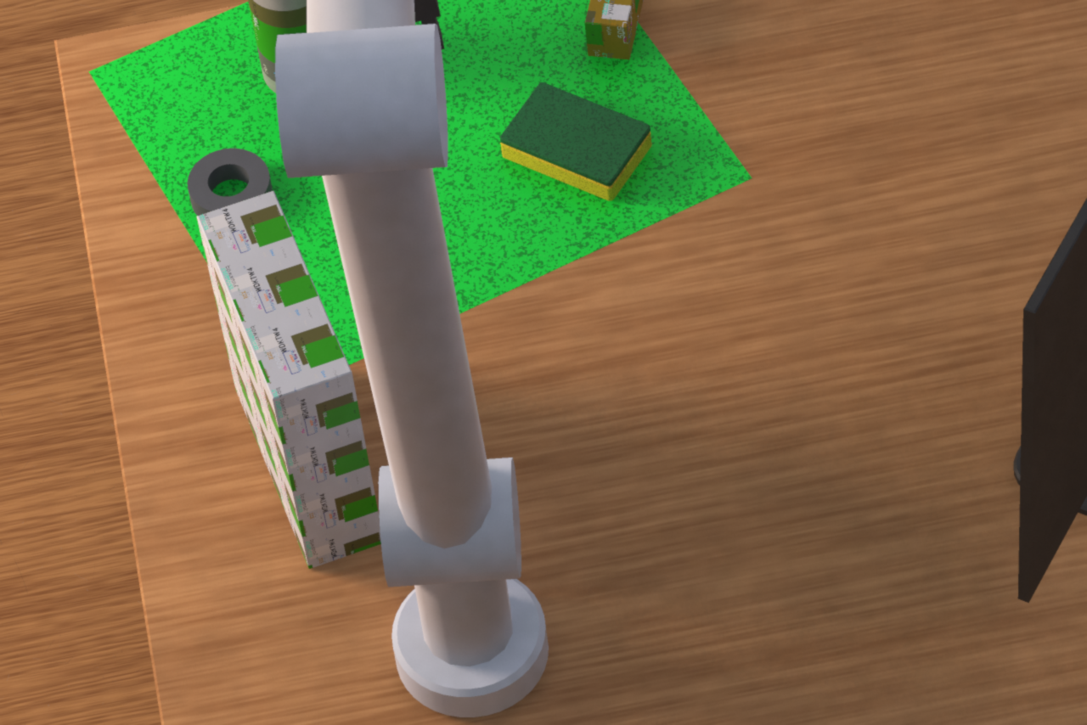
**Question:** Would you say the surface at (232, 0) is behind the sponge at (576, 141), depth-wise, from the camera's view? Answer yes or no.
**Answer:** yes

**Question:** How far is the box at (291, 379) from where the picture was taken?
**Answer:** 9.9 ft

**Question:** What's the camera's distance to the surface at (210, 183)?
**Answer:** 11.1 ft

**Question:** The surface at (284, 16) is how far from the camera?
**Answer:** 11.0 ft

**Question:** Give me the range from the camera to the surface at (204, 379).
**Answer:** 10.8 ft

